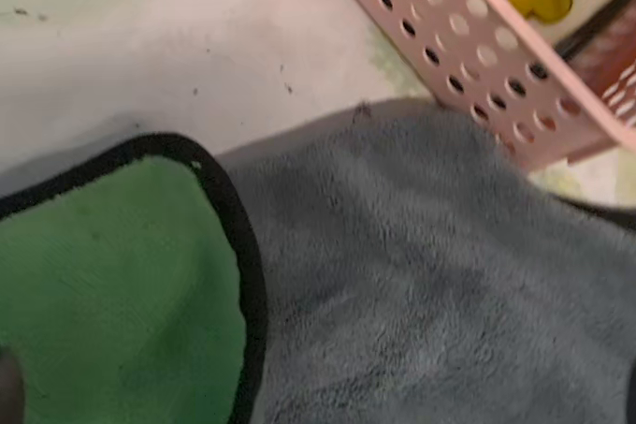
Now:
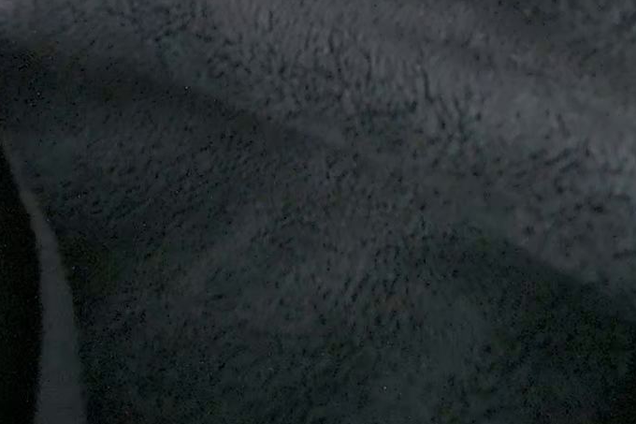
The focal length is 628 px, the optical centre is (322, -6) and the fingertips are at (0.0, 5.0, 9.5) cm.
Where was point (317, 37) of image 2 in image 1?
[391, 211]
